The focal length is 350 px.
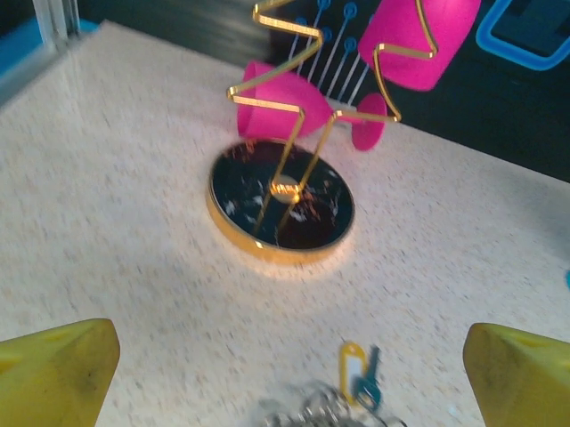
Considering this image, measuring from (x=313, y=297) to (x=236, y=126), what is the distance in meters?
0.234

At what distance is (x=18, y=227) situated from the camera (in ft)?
0.886

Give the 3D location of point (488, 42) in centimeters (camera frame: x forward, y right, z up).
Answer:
(46.3, 27.5, 23.1)

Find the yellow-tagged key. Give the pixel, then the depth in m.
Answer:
(352,363), 0.282 m

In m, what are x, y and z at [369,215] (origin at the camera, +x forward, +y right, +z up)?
(0.400, 0.097, -0.003)

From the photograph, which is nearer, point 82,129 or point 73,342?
point 73,342

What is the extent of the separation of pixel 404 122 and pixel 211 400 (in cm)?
49.5

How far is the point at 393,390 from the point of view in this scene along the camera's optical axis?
0.278 m

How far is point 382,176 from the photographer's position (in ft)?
1.492

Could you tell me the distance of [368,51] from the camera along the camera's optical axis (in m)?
0.310

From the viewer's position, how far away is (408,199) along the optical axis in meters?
0.440

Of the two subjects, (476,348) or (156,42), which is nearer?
(476,348)

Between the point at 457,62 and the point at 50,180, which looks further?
the point at 457,62

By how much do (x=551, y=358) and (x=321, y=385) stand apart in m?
0.221

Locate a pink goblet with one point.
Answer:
(276, 111)

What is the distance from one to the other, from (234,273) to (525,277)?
1.164 ft

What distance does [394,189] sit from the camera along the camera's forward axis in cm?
44.6

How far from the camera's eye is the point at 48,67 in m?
0.410

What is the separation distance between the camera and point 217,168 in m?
0.346
